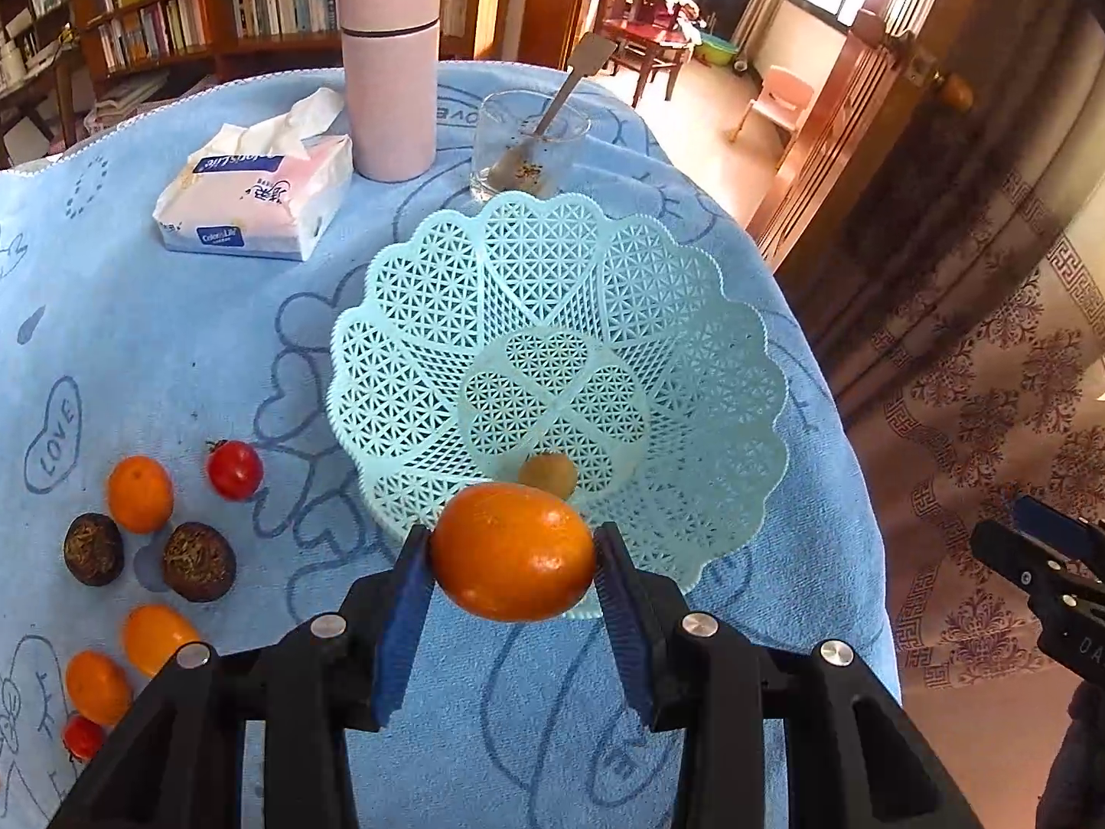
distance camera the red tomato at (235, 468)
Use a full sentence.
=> Along the camera's viewing axis, the red tomato at (235, 468) is 195 mm out.
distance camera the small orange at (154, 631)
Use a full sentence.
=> Along the camera's viewing axis, the small orange at (154, 631) is 149 mm out.
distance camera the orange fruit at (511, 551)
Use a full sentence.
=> Along the camera's viewing axis, the orange fruit at (511, 551) is 103 mm out.
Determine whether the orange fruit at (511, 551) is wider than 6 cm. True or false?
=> false
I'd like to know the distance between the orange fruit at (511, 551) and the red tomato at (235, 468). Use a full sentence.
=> Taking depth into account, the orange fruit at (511, 551) and the red tomato at (235, 468) are 161 mm apart.
